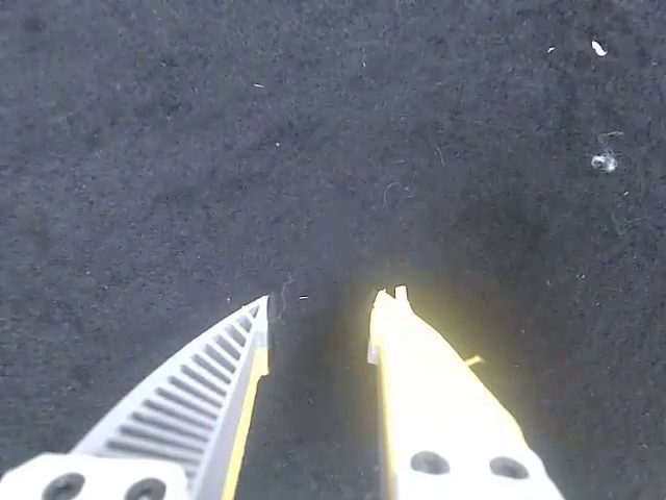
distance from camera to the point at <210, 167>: 5.9 inches
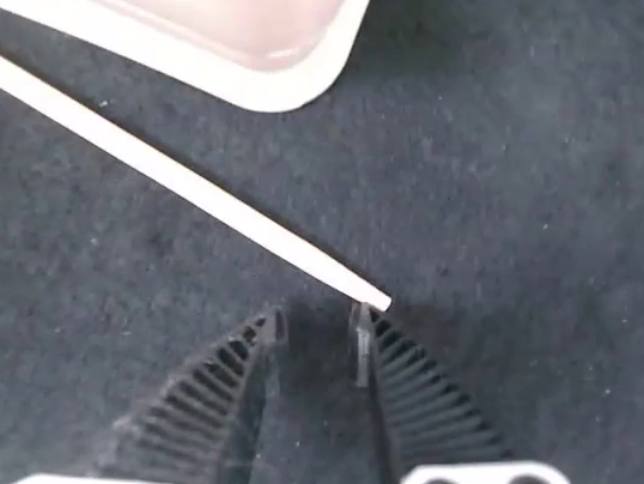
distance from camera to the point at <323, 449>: 5.3 inches
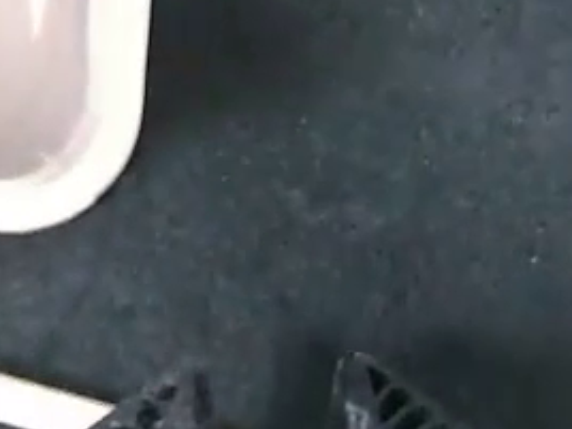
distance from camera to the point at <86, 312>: 5.4 inches
